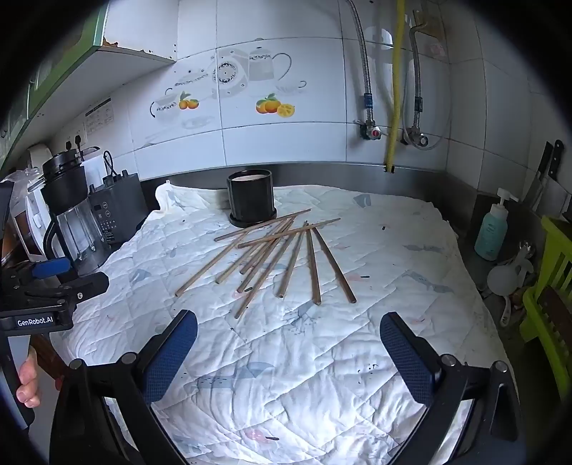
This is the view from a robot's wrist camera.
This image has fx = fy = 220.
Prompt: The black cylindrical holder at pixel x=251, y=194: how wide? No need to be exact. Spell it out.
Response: Ninety-seven millimetres

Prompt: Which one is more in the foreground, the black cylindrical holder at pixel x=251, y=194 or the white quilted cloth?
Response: The white quilted cloth

